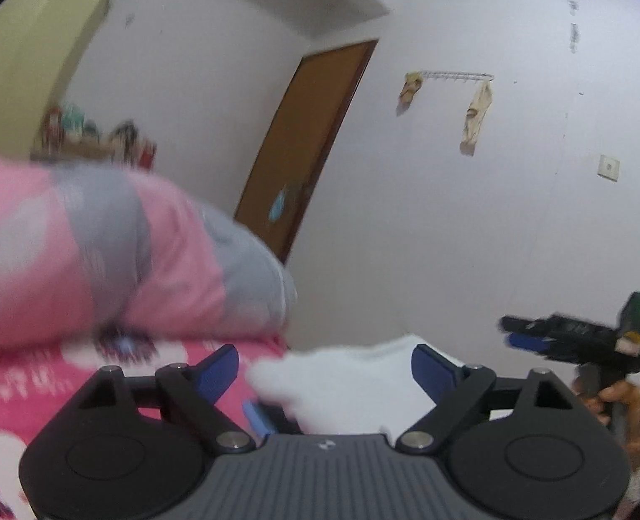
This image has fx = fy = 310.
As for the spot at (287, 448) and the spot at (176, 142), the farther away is the spot at (176, 142).
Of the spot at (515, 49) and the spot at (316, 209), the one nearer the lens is the spot at (515, 49).
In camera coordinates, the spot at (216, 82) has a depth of 2.01 m.
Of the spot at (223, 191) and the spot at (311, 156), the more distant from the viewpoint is the spot at (223, 191).
